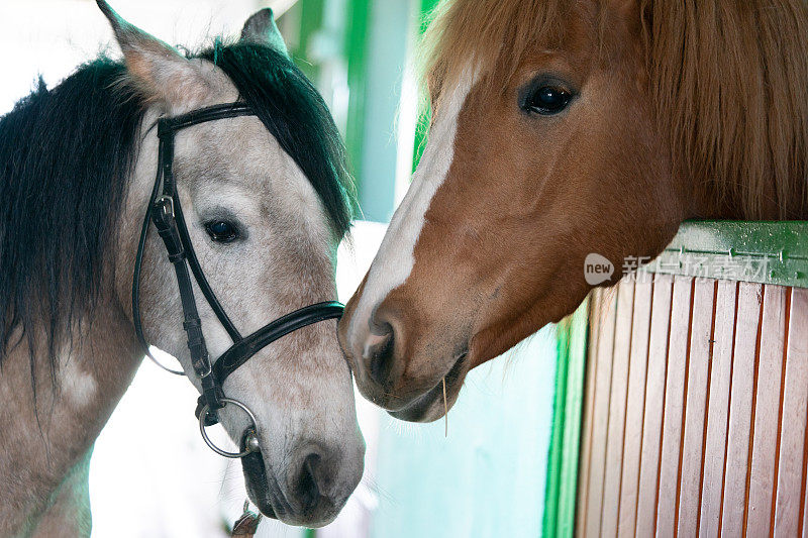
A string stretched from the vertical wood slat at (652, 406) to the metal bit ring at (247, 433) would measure 0.585 meters.
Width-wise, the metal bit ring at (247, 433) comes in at 0.077 meters.
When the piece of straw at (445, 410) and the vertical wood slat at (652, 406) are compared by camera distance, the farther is the vertical wood slat.
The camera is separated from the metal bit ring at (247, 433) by 0.848 meters.
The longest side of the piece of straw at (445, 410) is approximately 0.063 meters.
